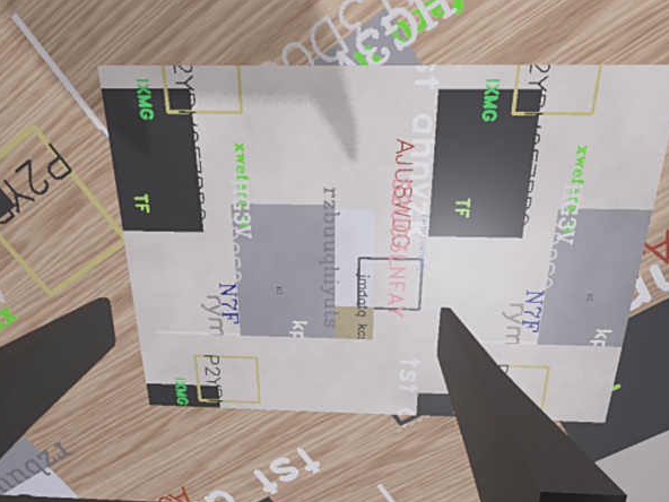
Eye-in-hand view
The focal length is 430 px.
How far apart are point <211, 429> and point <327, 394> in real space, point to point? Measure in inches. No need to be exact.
Around 3 in.

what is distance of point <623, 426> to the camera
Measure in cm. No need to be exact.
That's 27 cm.

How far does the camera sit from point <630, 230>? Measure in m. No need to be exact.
0.23 m or so.

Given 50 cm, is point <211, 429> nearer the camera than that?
Yes

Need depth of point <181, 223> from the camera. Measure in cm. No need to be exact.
Estimated at 25 cm.

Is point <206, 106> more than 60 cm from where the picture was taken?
No

